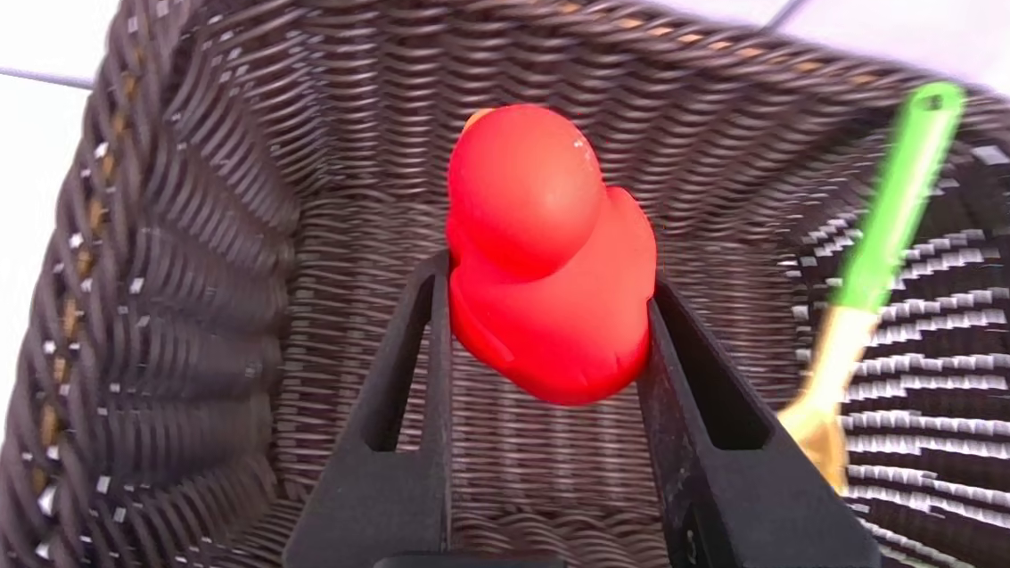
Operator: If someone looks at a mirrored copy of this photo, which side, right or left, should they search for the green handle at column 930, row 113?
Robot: left
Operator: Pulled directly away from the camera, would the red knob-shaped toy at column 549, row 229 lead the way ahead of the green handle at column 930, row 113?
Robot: no
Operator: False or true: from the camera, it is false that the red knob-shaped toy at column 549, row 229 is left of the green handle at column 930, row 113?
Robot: false
